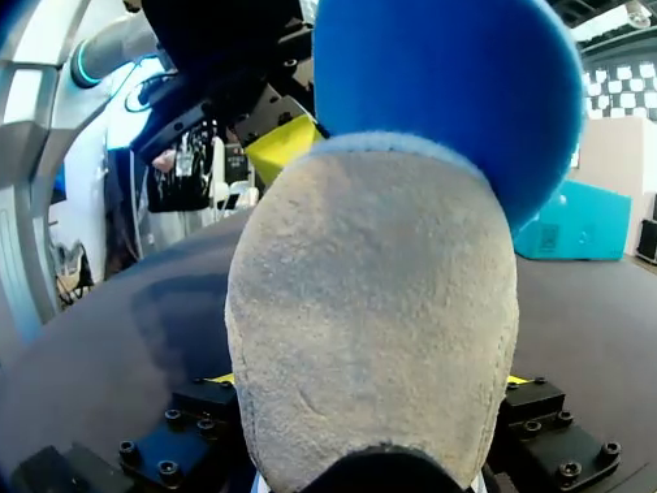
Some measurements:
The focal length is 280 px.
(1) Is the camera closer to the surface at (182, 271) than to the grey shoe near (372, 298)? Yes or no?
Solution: no
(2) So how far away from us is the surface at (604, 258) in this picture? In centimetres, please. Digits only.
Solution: 32.8
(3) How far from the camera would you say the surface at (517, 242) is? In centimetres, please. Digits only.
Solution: 38.1
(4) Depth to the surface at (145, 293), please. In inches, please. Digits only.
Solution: 10.6
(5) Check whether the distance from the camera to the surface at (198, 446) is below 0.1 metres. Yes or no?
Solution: yes
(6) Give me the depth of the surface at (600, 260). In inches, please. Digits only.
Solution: 12.7
